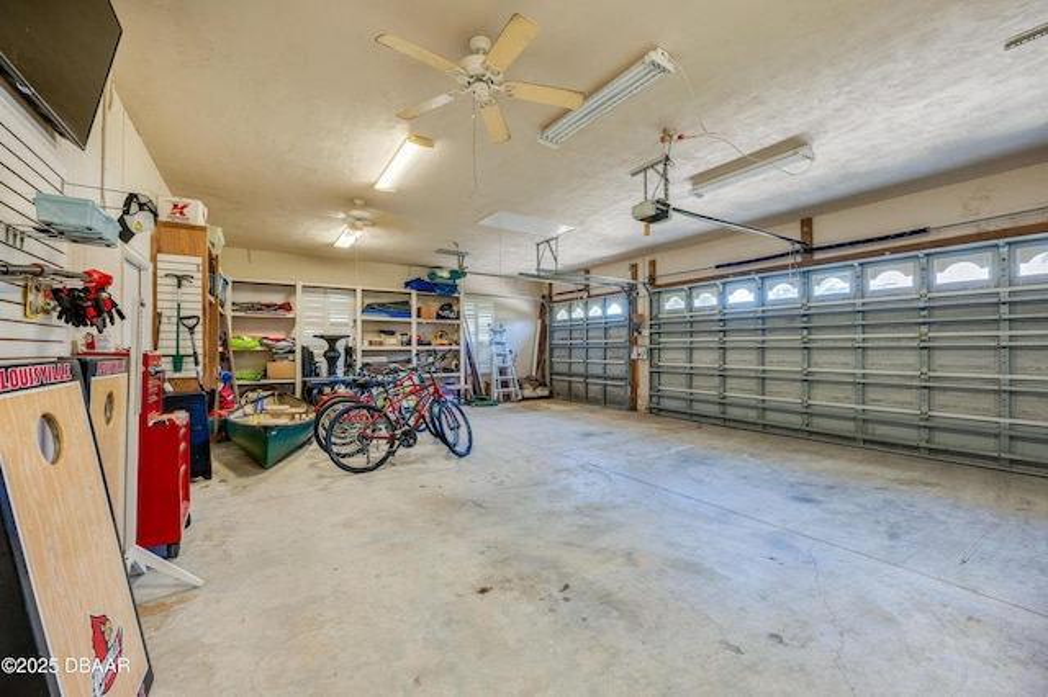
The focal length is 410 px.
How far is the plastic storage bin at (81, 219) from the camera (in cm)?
164.4
